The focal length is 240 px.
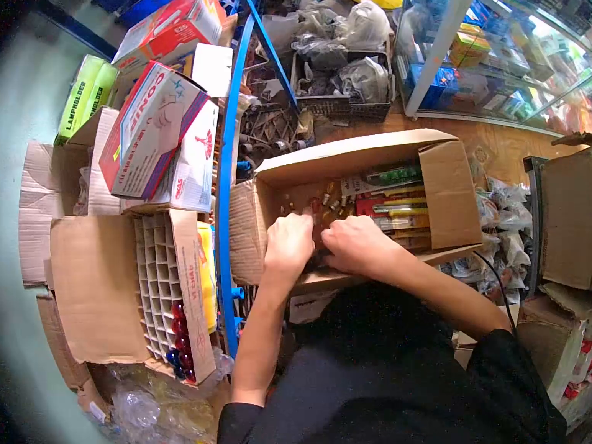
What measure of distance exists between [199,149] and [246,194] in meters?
0.111

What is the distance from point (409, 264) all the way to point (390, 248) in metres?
0.034

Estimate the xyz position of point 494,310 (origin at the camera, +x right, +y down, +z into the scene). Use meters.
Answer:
(0.299, 0.136, 0.243)

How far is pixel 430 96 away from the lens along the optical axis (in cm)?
73.4

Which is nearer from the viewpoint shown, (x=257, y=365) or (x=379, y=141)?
(x=257, y=365)

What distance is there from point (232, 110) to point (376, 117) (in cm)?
78.1

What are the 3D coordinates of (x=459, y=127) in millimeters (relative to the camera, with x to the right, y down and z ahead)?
(811, -493, 905)

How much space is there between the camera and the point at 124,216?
300mm

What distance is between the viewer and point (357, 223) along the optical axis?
1.104 ft

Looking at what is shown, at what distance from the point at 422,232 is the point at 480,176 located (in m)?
0.842

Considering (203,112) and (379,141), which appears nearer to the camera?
(203,112)

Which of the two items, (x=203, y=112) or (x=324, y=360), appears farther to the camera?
(x=324, y=360)

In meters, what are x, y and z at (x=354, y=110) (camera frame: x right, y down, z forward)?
(0.248, -0.492, 0.929)

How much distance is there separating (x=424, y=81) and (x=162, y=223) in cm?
85.8

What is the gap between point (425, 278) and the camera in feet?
0.881

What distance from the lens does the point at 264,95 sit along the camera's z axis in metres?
1.088

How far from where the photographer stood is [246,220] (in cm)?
39.5

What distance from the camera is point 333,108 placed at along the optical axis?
0.937 m

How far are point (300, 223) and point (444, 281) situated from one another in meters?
0.232

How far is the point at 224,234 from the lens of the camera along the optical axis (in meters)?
0.382

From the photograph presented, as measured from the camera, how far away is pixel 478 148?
0.871m
